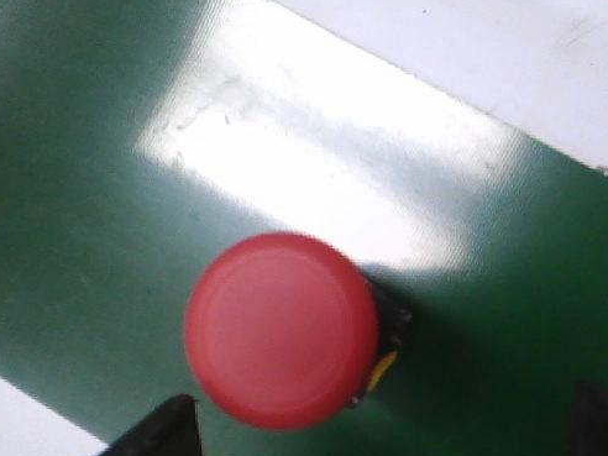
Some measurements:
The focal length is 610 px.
The red button — how wide is it in reality?
(1) 0.167 metres (2) 0.017 metres (3) 0.077 metres (4) 0.036 metres

4

Range to the red button?
(1) 0.110 metres (2) 0.076 metres (3) 0.160 metres

1

